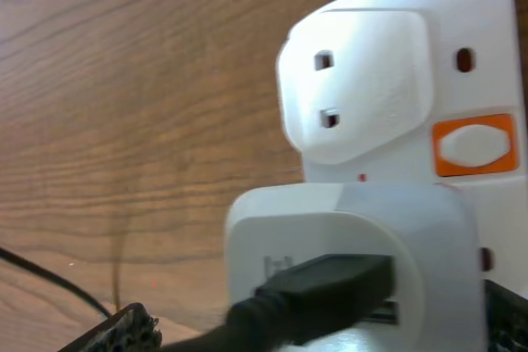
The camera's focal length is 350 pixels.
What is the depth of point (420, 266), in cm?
7.2
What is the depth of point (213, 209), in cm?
17.5
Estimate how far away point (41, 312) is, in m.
0.263
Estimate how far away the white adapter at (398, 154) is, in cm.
10.0
